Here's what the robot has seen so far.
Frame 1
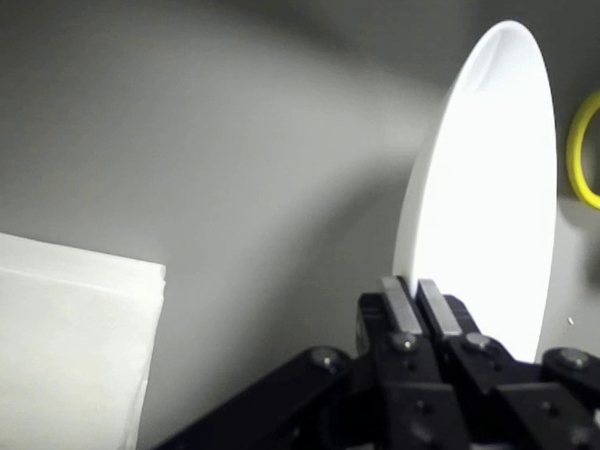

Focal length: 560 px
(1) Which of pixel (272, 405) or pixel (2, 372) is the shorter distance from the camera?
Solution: Going with pixel (272, 405).
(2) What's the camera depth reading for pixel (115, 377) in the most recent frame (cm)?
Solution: Roughly 27.8 cm from the viewpoint.
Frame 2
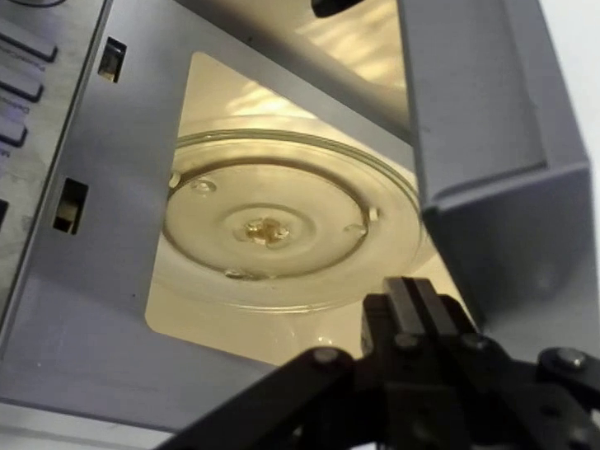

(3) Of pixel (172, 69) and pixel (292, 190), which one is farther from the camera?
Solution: That would be pixel (292, 190).
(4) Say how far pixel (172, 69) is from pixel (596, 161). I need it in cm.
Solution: Around 35.4 cm.
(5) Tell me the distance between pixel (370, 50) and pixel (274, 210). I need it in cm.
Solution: That's roughly 14.5 cm.
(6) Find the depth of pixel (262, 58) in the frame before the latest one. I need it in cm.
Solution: Maybe 29.3 cm.
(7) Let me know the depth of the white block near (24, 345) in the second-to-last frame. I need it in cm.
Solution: 26.3 cm or so.
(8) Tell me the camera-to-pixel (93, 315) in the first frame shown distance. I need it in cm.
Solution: That's 26.7 cm.
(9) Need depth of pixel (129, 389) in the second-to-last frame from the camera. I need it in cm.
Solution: Approximately 28.2 cm.
